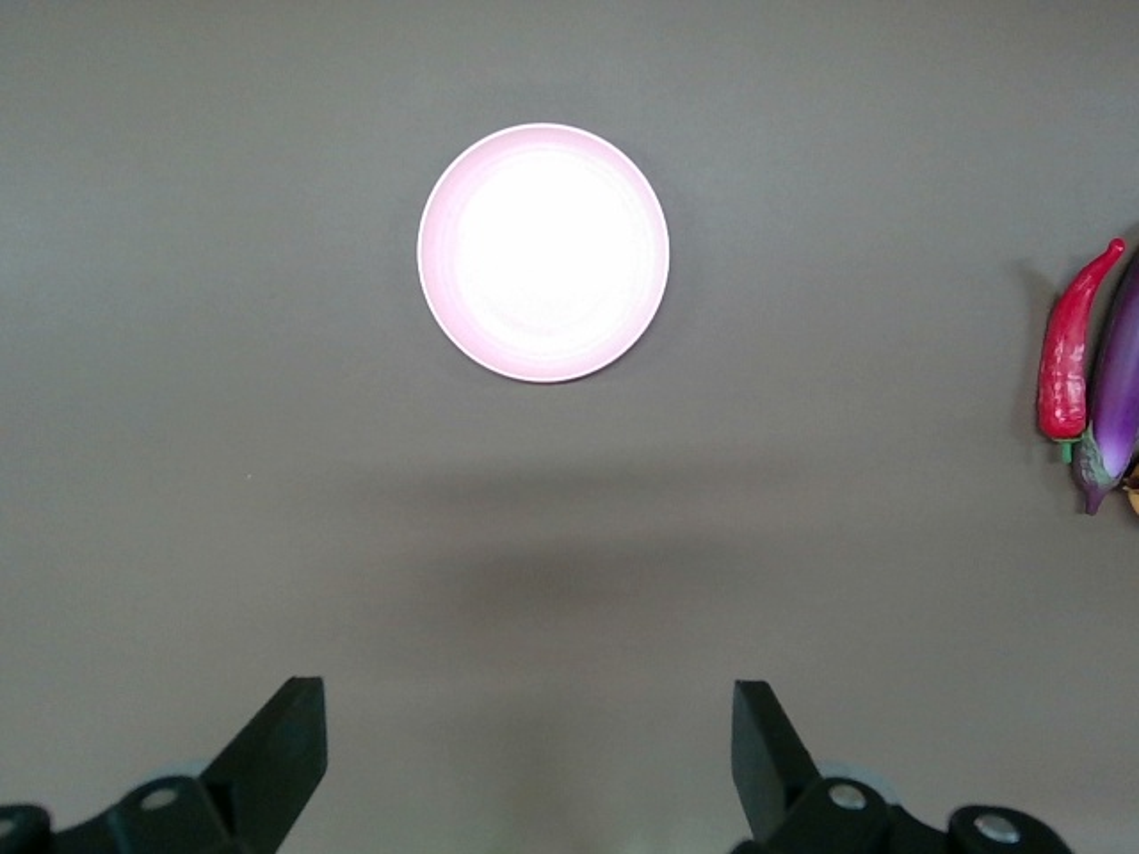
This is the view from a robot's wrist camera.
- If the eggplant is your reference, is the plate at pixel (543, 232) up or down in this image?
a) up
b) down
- a) up
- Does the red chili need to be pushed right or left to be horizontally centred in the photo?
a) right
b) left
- b) left
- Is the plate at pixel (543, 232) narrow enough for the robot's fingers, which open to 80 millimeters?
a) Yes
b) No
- b) No
